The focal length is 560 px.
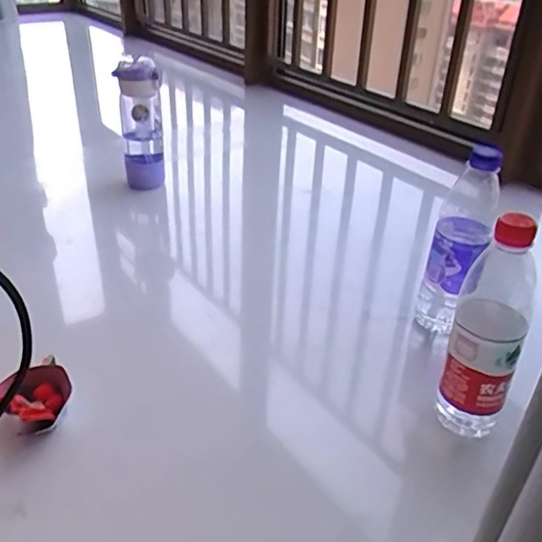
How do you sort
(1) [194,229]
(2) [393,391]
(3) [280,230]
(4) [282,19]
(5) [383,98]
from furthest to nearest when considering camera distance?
(1) [194,229], (3) [280,230], (2) [393,391], (4) [282,19], (5) [383,98]

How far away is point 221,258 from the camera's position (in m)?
2.08

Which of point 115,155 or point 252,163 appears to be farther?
point 115,155

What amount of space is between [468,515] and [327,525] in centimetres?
64.3

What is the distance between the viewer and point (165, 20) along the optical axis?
6.124 feet

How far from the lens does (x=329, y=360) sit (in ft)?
5.88

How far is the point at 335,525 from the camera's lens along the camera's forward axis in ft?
6.64

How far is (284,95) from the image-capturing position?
4.869 ft

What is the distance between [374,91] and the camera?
1.21 m

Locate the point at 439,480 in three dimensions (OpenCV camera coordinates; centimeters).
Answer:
(48.7, 60.8, 163.4)

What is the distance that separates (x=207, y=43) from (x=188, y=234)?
755 mm

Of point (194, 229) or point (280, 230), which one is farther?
point (194, 229)

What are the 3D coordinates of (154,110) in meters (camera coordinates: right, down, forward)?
(-0.190, -0.263, 0.919)

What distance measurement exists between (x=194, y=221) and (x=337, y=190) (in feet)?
2.70

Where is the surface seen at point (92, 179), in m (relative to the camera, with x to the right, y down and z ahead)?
(-0.864, -0.443, 2.732)

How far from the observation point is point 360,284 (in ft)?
5.09

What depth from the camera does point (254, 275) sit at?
1950 millimetres

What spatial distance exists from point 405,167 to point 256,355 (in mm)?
1094

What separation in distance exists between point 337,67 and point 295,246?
588 millimetres

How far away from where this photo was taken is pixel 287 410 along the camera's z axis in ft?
7.00

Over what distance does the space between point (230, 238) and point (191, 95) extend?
494 mm

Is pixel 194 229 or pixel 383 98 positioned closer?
pixel 383 98

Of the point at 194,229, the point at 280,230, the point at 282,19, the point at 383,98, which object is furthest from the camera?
the point at 194,229
